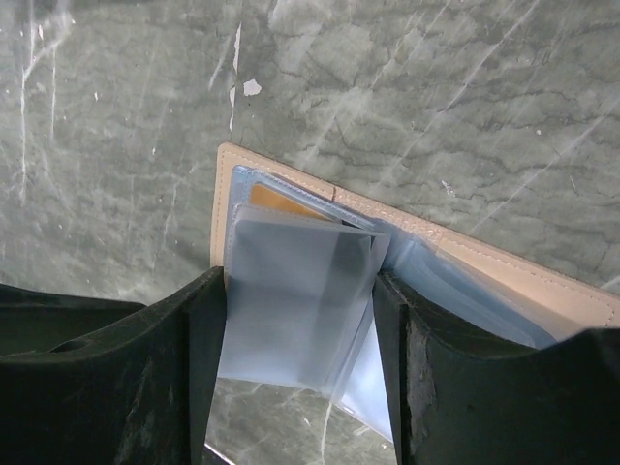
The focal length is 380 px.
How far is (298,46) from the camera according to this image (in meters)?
0.136

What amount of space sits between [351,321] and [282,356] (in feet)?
0.114

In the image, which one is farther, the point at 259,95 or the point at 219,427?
the point at 219,427

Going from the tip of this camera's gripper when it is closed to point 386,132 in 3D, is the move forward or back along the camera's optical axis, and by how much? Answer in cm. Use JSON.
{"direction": "back", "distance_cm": 1.8}

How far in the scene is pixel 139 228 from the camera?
0.225 meters

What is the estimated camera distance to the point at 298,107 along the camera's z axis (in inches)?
5.71

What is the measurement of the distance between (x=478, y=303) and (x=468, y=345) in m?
0.071

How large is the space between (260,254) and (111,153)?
5.22 inches

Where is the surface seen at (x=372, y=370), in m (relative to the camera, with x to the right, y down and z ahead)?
(0.024, 0.061, 0.166)

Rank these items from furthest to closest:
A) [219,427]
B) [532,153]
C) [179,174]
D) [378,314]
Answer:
[219,427] → [179,174] → [378,314] → [532,153]

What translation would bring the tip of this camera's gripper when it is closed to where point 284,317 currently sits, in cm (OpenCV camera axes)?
(-1.0, 1.9, 0.5)

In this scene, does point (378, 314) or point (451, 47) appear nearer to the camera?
point (451, 47)

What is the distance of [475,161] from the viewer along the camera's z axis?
121 millimetres

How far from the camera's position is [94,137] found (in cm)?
21.6

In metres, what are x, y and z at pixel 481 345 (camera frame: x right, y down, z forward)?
(0.031, 0.022, 0.072)

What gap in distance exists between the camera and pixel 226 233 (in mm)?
190

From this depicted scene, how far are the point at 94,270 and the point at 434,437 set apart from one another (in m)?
0.271

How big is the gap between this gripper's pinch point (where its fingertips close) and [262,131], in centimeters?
6.1

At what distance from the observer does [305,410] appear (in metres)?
0.209

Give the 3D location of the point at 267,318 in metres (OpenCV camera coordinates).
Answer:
(-0.020, 0.036, 0.153)

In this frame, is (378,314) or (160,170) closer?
(378,314)

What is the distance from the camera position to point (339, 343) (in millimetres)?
164

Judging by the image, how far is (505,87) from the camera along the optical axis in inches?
4.32

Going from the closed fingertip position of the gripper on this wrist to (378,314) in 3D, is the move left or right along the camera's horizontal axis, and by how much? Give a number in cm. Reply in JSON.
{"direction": "right", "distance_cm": 2.5}

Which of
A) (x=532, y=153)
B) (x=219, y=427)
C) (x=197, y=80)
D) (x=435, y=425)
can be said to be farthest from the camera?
(x=219, y=427)

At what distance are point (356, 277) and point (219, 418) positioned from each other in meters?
0.178

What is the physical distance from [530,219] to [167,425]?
0.116 meters
